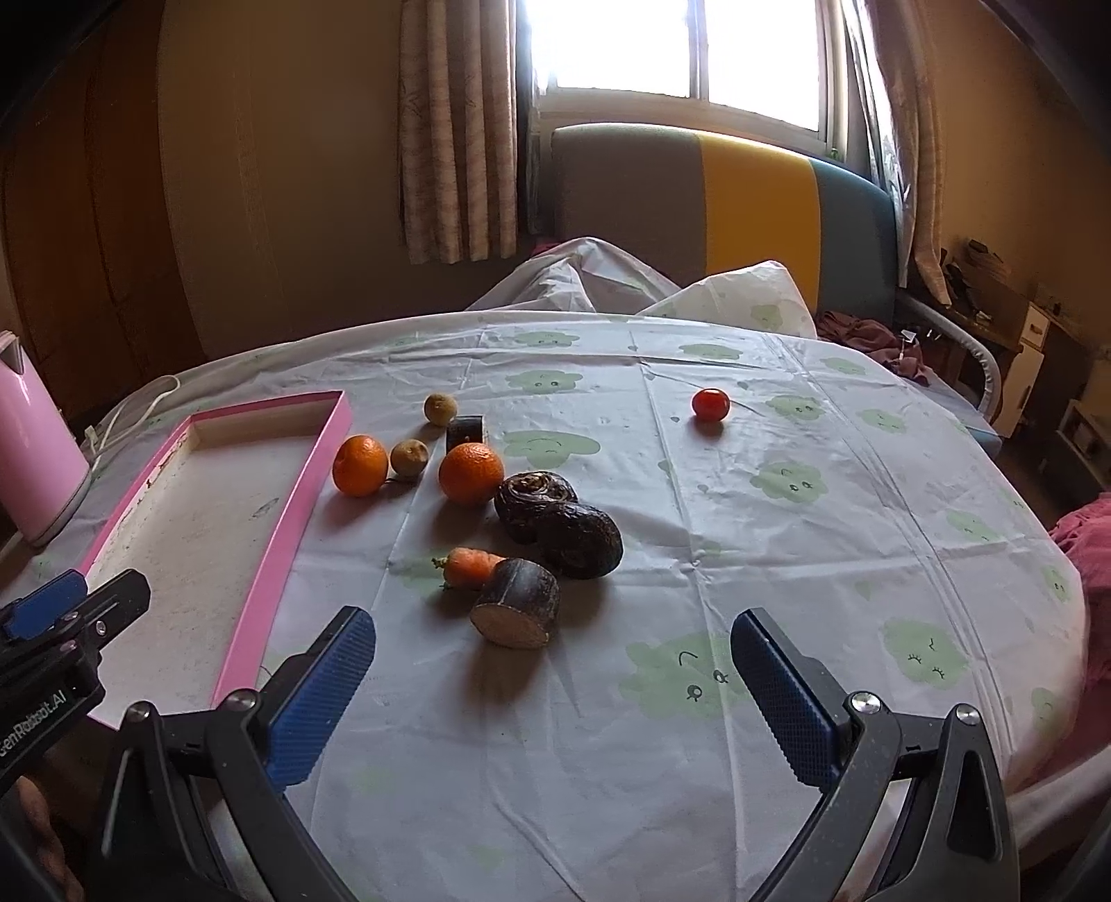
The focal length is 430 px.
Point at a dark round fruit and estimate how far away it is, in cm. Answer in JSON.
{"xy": [522, 496], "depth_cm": 23.2}
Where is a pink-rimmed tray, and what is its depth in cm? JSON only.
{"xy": [214, 518], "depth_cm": 24.2}
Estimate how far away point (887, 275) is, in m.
0.93
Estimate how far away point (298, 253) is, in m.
1.10
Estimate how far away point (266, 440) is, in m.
0.32
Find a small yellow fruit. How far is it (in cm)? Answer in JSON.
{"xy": [437, 402], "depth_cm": 31.8}
